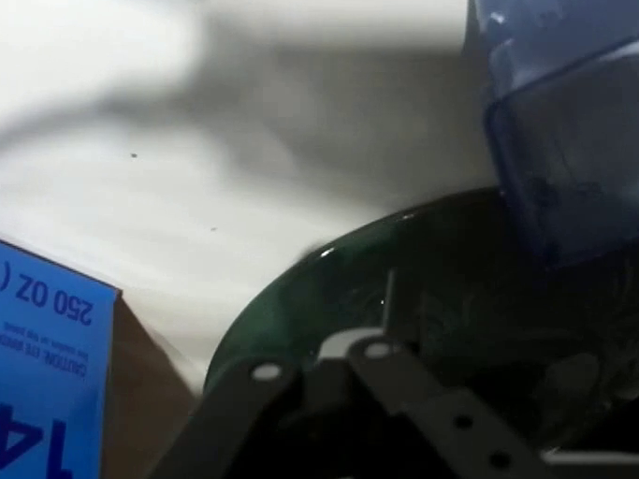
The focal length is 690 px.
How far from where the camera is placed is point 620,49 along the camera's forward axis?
12.1cm

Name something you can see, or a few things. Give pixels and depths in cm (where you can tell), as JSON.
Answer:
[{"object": "purplish-blue see-through cup", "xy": [616, 37]}, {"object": "dark green disc", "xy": [325, 288], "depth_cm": 24.7}]

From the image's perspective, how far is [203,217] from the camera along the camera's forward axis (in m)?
0.23

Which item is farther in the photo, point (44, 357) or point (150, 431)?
point (150, 431)

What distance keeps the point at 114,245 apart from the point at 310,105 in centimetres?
8.3

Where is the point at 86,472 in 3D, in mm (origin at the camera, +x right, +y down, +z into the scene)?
(-62, 64, 203)

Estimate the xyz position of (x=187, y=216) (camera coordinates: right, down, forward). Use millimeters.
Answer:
(-42, -8, 232)

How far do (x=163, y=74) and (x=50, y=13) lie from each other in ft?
0.10

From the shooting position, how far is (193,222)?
23.5cm

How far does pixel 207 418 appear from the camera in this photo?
0.351 feet

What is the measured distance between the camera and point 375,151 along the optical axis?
0.723 feet

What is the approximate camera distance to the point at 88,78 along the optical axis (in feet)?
0.63

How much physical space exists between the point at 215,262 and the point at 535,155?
0.14 meters

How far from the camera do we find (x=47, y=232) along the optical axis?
0.756 ft

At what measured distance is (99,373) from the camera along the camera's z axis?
226 mm

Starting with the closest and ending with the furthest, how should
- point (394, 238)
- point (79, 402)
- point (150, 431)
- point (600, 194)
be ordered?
point (600, 194)
point (79, 402)
point (394, 238)
point (150, 431)

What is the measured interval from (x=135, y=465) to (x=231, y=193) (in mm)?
171

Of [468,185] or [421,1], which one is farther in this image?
[468,185]
